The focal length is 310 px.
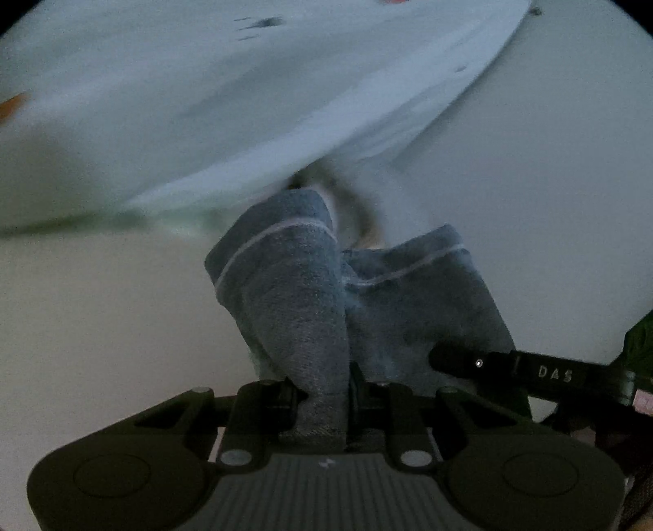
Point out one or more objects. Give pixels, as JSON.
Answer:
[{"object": "dark blue-grey towel", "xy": [310, 302]}]

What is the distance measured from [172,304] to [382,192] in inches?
15.81

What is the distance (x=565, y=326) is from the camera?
488 mm

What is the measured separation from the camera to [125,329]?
0.287 m

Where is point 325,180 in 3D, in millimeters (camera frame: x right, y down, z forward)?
(13, -227, 574)

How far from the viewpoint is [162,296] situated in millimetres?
350

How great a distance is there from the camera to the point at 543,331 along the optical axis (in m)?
0.519

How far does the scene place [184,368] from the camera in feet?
0.983

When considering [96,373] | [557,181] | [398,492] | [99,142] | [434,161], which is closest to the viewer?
[398,492]

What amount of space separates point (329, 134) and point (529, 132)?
477 millimetres

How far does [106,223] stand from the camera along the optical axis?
0.375m

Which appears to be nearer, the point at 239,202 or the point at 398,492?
the point at 398,492

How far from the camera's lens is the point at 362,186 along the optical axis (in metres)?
0.525

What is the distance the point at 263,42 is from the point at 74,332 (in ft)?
1.284

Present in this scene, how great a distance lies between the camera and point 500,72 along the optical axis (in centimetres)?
52.0

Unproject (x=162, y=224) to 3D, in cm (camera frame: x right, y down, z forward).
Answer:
(-25.7, -11.8, 44.7)

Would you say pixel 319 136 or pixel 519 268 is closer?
pixel 319 136

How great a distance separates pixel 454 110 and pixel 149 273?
76.4 centimetres
